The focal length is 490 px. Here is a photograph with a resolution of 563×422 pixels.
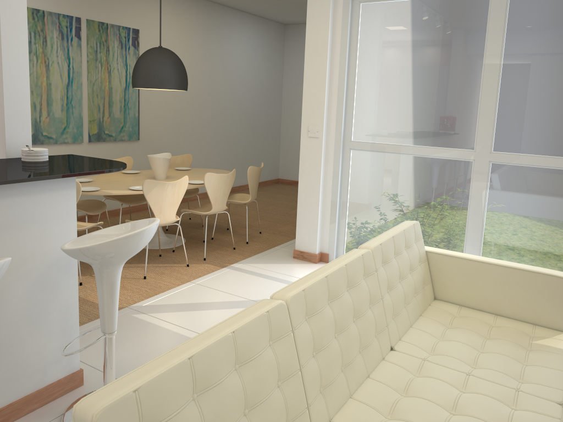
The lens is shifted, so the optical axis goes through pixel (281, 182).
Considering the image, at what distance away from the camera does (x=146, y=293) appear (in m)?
4.04

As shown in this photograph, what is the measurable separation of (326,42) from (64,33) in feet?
10.4

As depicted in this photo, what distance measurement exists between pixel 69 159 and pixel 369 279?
189cm

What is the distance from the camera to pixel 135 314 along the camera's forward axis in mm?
3636

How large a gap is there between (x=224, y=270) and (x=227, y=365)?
334 cm

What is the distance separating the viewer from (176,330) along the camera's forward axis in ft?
11.2

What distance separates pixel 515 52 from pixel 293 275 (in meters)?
2.73

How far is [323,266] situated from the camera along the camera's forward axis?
6.76 ft

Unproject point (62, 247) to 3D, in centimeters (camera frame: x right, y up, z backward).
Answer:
(-99, -29, -220)

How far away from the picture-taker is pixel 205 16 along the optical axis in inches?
303

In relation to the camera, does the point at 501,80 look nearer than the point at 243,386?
No

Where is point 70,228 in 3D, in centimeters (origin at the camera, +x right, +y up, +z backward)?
(-110, -24, -253)

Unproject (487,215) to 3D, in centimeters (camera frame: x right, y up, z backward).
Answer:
(179, -29, -422)

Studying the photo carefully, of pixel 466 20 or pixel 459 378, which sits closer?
pixel 459 378

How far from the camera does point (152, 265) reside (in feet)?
15.5

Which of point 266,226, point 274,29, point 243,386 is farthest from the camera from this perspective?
point 274,29

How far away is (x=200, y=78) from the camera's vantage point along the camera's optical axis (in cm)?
778

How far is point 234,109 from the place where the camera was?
8.61 metres

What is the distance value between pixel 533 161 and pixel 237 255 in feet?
9.68

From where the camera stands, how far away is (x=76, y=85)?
19.4 ft

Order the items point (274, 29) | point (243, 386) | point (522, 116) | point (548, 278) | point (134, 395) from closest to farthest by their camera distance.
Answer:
point (134, 395)
point (243, 386)
point (548, 278)
point (522, 116)
point (274, 29)

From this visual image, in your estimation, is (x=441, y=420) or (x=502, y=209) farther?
(x=502, y=209)

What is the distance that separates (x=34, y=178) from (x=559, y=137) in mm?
3745
